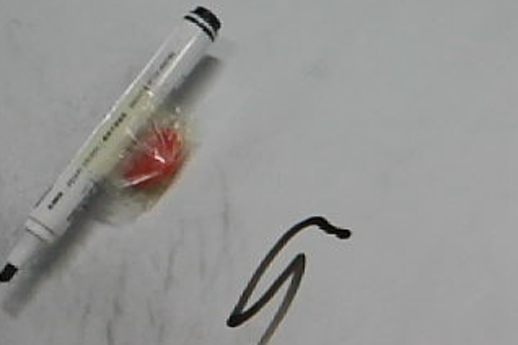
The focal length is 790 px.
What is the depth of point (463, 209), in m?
0.29
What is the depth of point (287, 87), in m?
0.34
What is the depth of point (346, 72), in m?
0.33
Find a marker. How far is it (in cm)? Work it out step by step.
Location: (181, 49)
Endpoints: (1, 281), (211, 13)
Size in the image = √((211 − 1)² + (281 − 13)²) = 340 px
Real size ≈ 14.5 cm
Depth = focal length × real size ÷ size in the image = 790 × 14.5 ÷ 340 = 33.7 cm
